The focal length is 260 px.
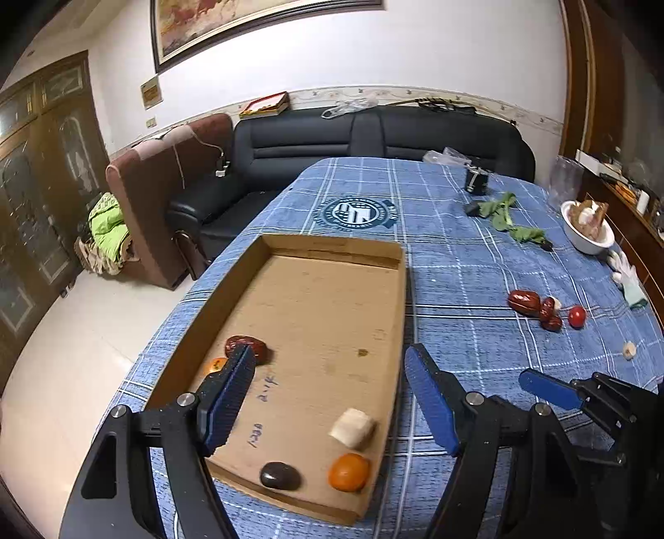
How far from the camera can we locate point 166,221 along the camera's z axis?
1.268 m

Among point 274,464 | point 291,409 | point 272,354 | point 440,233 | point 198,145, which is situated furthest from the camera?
point 198,145

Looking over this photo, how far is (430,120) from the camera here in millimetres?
1093

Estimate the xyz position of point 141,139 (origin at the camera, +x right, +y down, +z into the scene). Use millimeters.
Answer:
(-1981, -1466, 1821)

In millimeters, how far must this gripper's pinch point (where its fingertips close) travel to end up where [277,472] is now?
121

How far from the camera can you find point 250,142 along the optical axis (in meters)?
1.404

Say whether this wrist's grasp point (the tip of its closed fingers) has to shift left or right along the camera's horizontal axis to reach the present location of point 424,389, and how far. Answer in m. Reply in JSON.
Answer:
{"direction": "right", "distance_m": 0.037}

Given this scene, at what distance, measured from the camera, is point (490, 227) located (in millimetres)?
402

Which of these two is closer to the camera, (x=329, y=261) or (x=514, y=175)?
(x=329, y=261)

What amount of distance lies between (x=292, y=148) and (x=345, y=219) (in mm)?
1153

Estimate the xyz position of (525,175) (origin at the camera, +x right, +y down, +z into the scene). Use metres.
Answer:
(1.093, -0.583, 1.030)

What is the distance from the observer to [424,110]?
1114mm

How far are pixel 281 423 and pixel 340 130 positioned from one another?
4.598 feet

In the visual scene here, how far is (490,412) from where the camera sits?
0.204ft

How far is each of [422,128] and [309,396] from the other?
1.368m

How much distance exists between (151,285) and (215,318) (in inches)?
68.86

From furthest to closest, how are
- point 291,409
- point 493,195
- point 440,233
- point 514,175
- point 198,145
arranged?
point 198,145, point 514,175, point 493,195, point 440,233, point 291,409

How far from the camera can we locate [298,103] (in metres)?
1.392

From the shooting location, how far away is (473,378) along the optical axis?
21.3 cm

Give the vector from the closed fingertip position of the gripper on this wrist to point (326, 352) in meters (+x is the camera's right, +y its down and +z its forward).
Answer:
(-0.004, 0.039, 0.119)

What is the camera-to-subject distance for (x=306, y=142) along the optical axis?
1314mm

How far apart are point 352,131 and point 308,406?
53.90 inches

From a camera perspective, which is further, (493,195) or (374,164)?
(374,164)

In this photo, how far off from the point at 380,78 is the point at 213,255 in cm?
143.4

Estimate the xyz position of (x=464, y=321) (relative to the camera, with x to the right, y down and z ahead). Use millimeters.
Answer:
(156, 49, 265)

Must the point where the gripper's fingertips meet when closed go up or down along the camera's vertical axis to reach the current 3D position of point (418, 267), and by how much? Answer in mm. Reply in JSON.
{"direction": "up", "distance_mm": 51}

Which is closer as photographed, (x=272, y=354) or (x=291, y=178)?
(x=272, y=354)
